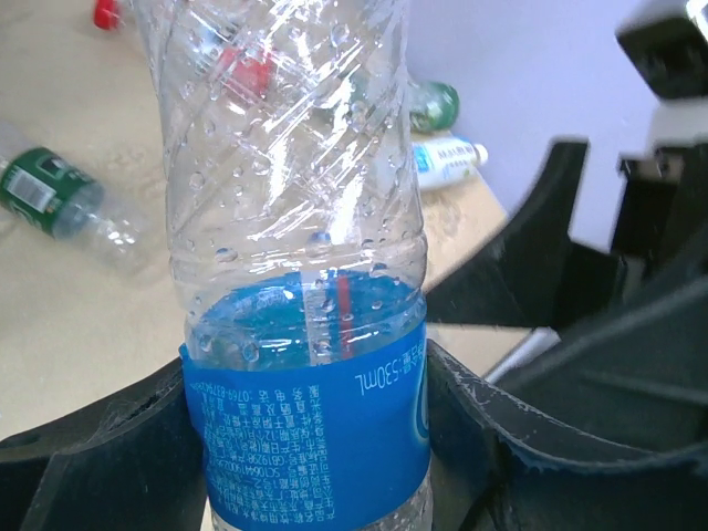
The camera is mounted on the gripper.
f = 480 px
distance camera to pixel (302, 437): 8.8 cm
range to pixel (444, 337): 57.2 cm
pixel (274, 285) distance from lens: 8.9 cm
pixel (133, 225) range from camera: 42.0 cm
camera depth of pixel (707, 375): 14.8 cm
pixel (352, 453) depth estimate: 9.1 cm
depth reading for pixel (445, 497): 10.2 cm
